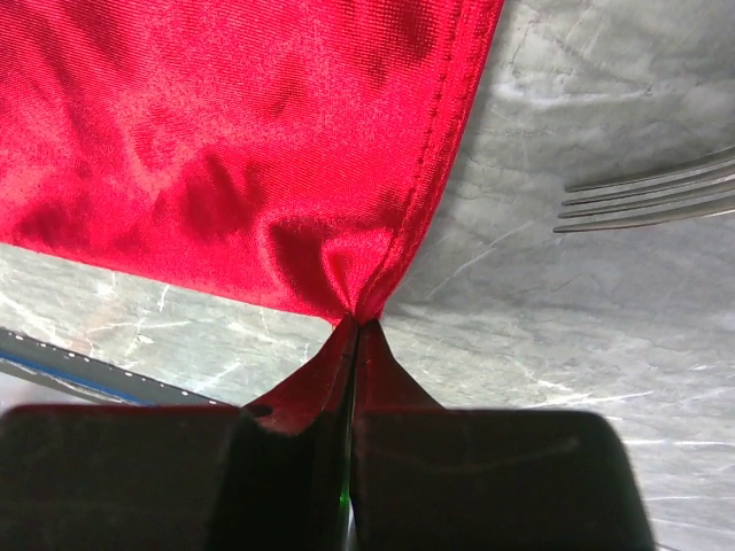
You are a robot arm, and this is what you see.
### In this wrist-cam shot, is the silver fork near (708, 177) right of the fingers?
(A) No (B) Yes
(B) Yes

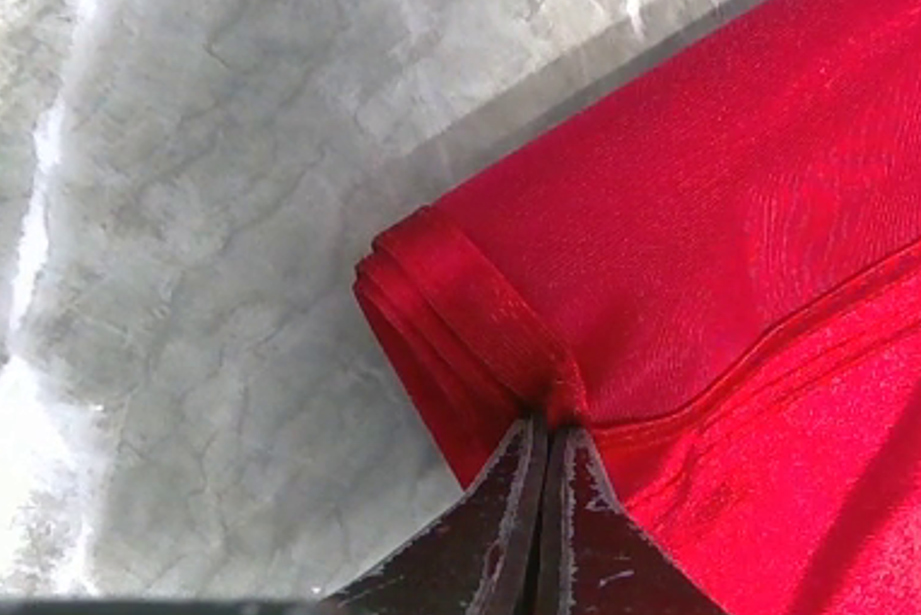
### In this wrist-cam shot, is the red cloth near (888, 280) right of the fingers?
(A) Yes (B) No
(A) Yes

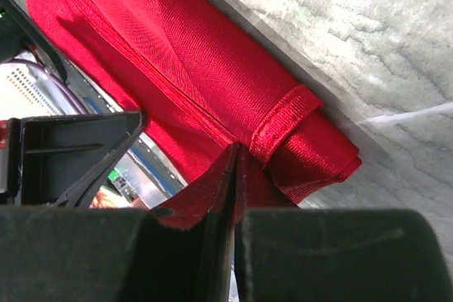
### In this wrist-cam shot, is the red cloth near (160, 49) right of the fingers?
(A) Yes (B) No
(B) No

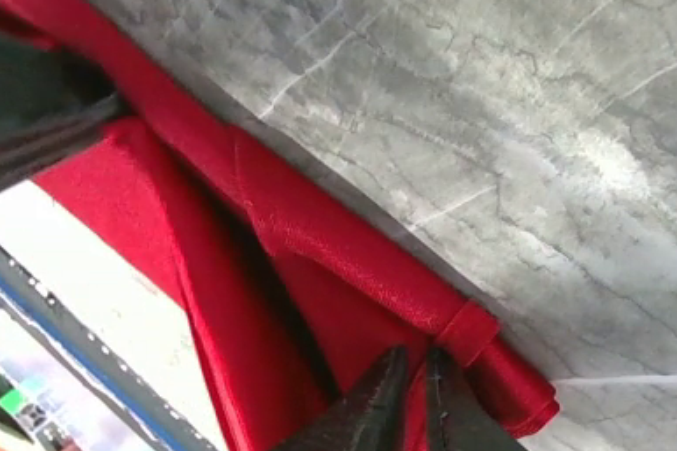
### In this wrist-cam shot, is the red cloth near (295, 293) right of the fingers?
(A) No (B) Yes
(A) No

